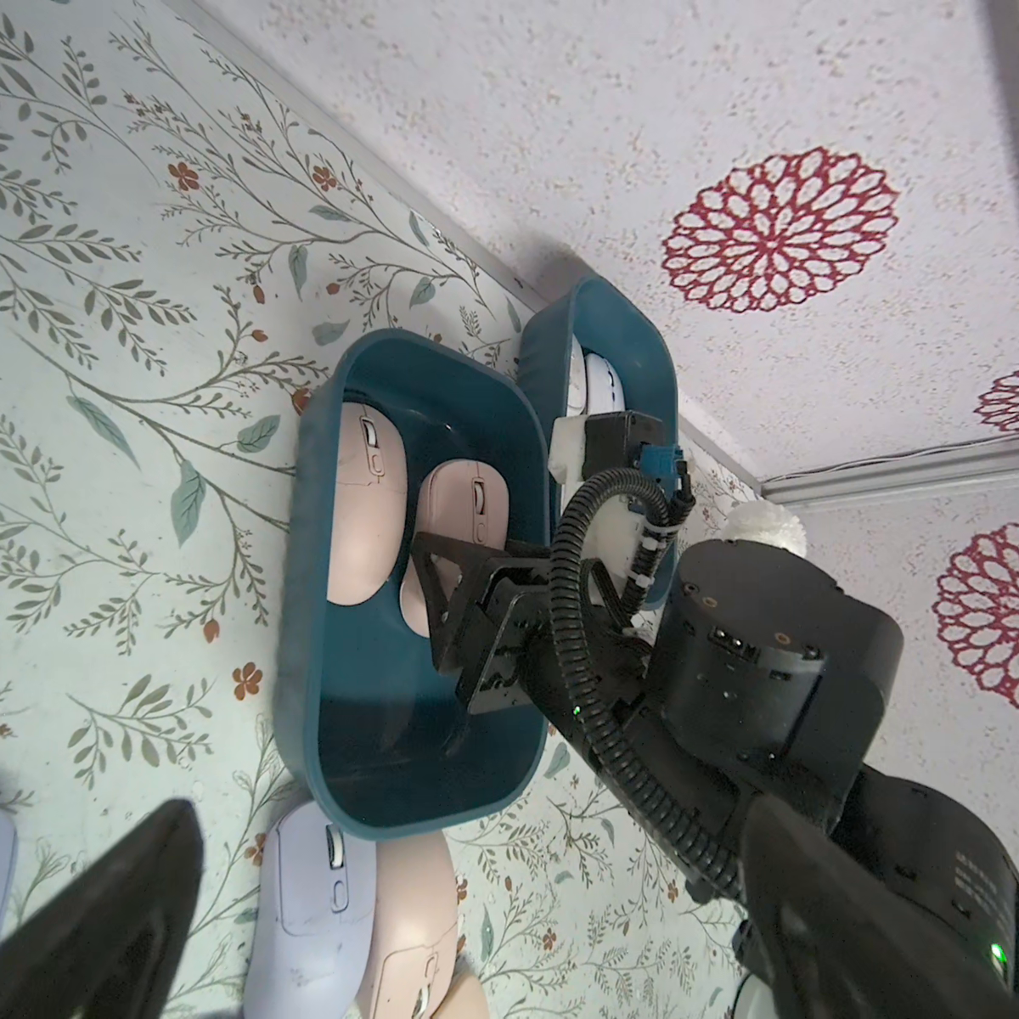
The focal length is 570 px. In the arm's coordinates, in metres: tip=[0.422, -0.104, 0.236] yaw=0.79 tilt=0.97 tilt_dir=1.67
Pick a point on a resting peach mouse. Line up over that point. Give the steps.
Resting peach mouse: at (365, 503)
Where the gripper would land: (137, 708)
Gap right in the picture ≈ 0.090 m
Gap up in the picture ≈ 0.096 m
Picture right, in the arm's axes = (cos(yaw), sin(yaw)) = (cos(0.79), sin(0.79)) = (0.704, 0.710)
Picture up, in the arm's axes = (-sin(yaw), cos(yaw)) = (-0.710, 0.704)
Move = gap right * picture right + gap up * picture up = 0.090 * (0.704, 0.710) + 0.096 * (-0.710, 0.704) = (-0.005, 0.131) m
New position = tip + move = (0.422, -0.104) + (-0.005, 0.131) = (0.417, 0.027) m
Length of the move = sqrt((-0.005)^2 + 0.131^2) = 0.131 m
Lined up before the move (within 0.02 m)? 0.131 >= 0.02, so no
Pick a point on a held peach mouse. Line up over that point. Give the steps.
Held peach mouse: at (463, 503)
Where the gripper would land: (137, 708)
Gap right in the picture ≈ 0.156 m
Gap up in the picture ≈ 0.105 m
Picture right, in the arm's axes = (cos(yaw), sin(yaw)) = (cos(0.79), sin(0.79)) = (0.704, 0.710)
Picture up, in the arm's axes = (-sin(yaw), cos(yaw)) = (-0.710, 0.704)
Move = gap right * picture right + gap up * picture up = 0.156 * (0.704, 0.710) + 0.105 * (-0.710, 0.704) = (0.035, 0.185) m
New position = tip + move = (0.422, -0.104) + (0.035, 0.185) = (0.457, 0.081) m
Length of the move = sqrt(0.035^2 + 0.185^2) = 0.188 m
Lined up before the move (within 0.02 m)? 0.188 >= 0.02, so no
